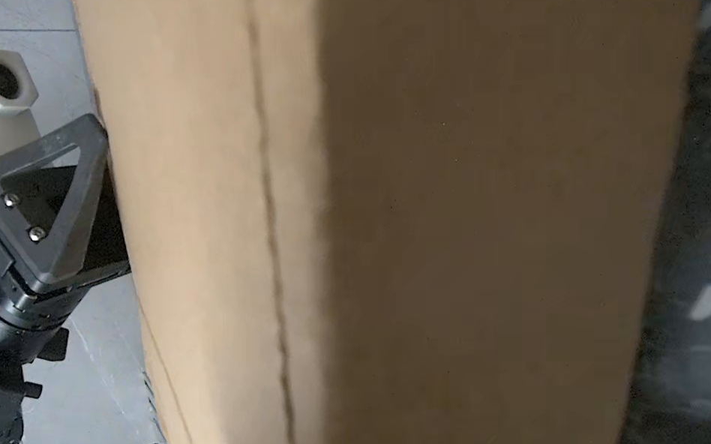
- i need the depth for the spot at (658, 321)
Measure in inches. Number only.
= 3.9
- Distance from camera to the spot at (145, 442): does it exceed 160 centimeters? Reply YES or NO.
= NO
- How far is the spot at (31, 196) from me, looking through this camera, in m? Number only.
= 0.271
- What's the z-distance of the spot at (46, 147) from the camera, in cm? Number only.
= 25.9
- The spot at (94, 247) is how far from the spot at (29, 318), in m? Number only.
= 0.082
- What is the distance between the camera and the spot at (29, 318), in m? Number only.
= 0.316
